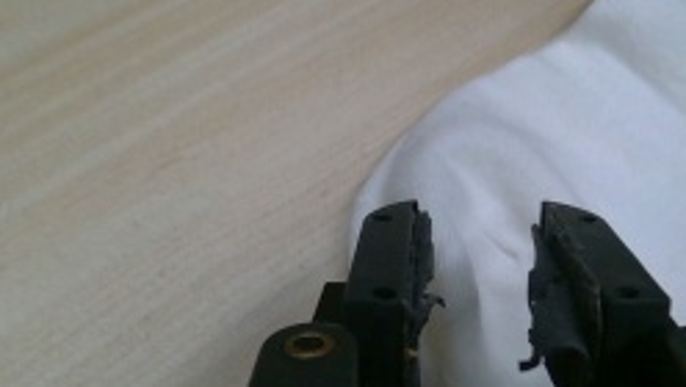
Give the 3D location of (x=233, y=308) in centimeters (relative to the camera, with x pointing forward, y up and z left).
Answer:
(13.0, -2.4, 2.2)

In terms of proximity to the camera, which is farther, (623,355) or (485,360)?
(485,360)

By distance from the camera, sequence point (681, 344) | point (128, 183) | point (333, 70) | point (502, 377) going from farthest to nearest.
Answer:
point (333, 70), point (128, 183), point (502, 377), point (681, 344)

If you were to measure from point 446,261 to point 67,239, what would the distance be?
8.1cm

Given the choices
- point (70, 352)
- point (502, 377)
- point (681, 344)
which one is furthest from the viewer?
point (70, 352)

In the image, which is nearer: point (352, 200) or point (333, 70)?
point (352, 200)

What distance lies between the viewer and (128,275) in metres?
0.132

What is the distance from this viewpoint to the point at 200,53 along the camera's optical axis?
165mm

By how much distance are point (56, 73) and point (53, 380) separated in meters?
0.076

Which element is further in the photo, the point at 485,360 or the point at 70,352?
the point at 70,352

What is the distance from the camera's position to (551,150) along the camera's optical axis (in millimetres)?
132

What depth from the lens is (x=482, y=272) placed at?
10.3 cm

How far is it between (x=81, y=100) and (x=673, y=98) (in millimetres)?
147

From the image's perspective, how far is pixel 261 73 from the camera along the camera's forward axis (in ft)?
0.536

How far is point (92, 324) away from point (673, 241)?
0.411 feet

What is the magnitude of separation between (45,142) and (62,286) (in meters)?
0.036

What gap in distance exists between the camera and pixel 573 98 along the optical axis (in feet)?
0.472

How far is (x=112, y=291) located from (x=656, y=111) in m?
0.133

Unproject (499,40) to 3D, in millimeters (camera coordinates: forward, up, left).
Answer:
(178, 46, -47)

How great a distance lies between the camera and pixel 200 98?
158mm

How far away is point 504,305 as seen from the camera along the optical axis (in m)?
0.100

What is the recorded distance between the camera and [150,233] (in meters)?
0.137

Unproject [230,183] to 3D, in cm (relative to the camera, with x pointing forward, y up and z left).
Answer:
(14.5, 0.2, 2.5)
